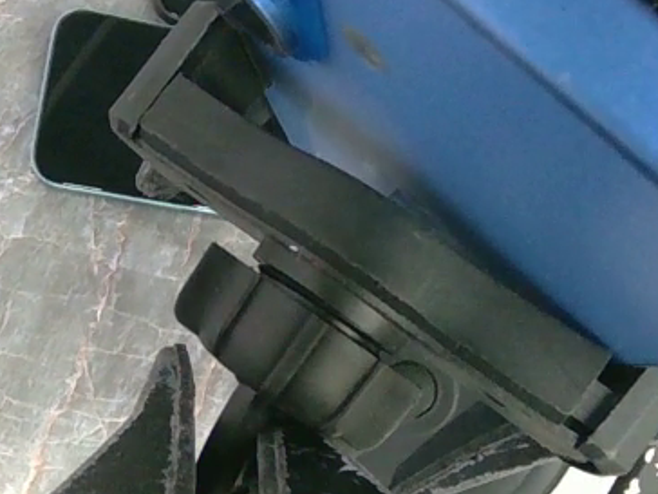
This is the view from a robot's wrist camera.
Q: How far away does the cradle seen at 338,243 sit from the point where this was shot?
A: Around 0.101 meters
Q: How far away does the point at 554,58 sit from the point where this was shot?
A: Around 0.055 meters
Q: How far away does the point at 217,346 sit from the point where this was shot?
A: Around 0.106 meters
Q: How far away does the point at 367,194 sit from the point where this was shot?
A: Around 0.103 meters
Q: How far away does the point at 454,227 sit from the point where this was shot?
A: Around 0.107 meters
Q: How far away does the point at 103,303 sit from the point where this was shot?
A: Around 0.289 meters
